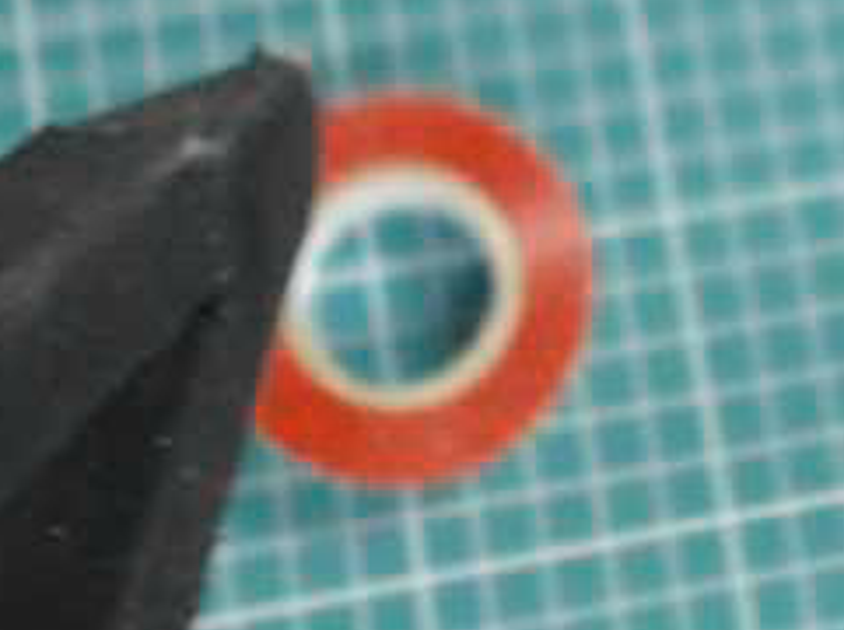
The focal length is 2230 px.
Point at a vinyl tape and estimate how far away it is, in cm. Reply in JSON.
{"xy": [551, 306], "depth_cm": 34.6}
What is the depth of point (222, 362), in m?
0.143
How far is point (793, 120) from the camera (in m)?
0.375
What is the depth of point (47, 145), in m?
0.134
